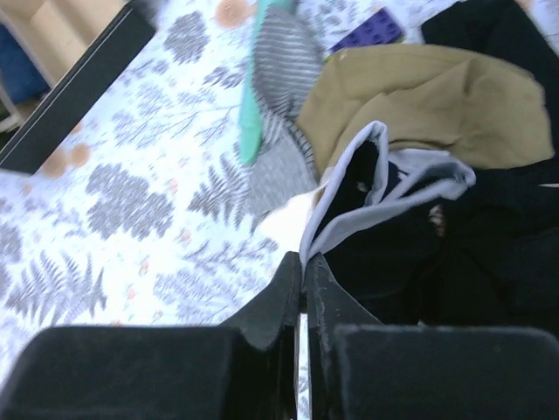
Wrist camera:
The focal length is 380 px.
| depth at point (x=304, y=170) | 32.7 centimeters |
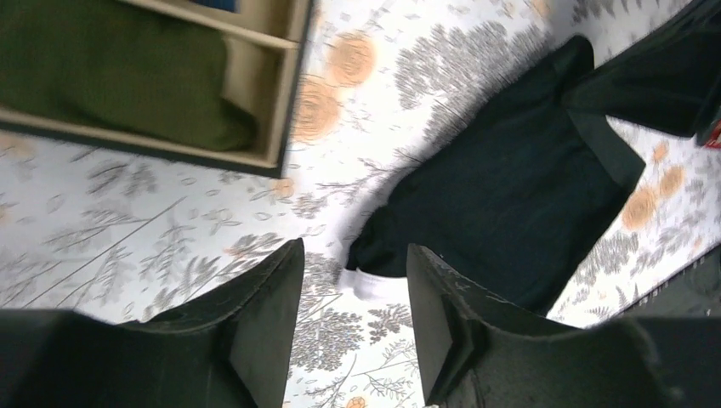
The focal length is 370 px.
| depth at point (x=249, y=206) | 23.4 centimeters |
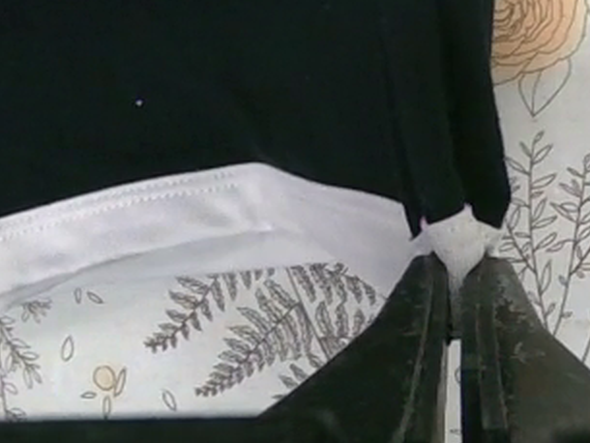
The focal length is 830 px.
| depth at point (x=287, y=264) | 23.0 centimeters |
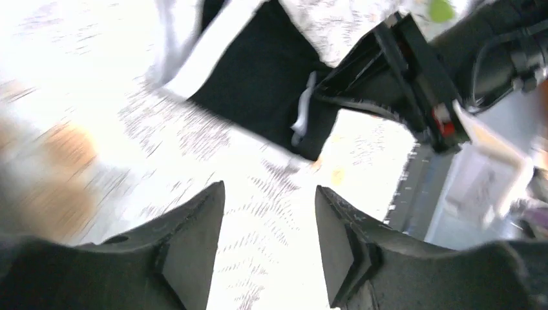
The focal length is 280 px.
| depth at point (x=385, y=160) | 36.6 centimeters |
